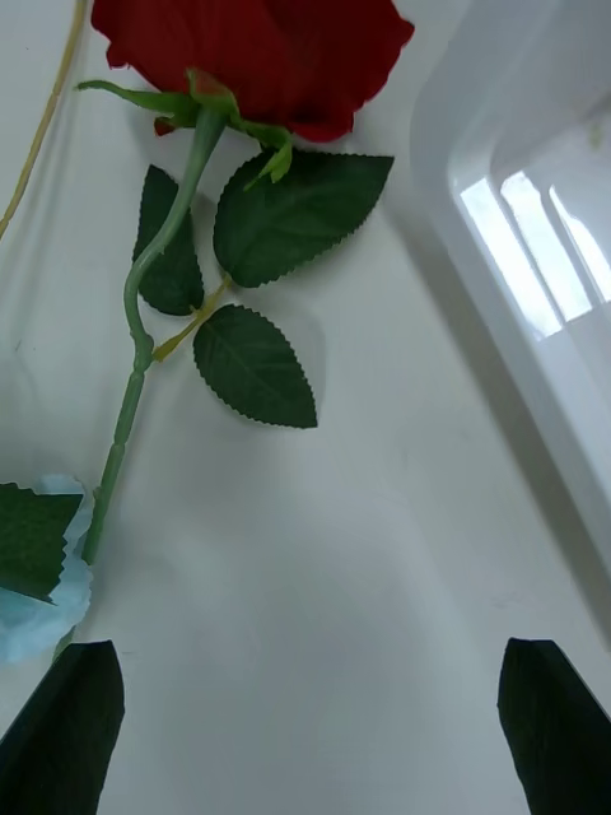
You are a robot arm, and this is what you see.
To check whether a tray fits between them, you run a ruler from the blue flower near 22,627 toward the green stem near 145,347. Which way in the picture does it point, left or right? right
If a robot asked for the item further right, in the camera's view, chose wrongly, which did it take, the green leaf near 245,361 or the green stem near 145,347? the green stem
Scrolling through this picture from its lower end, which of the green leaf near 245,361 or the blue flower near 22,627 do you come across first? the blue flower
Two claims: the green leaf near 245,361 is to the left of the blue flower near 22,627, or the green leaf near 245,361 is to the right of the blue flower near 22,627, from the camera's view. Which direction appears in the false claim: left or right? left
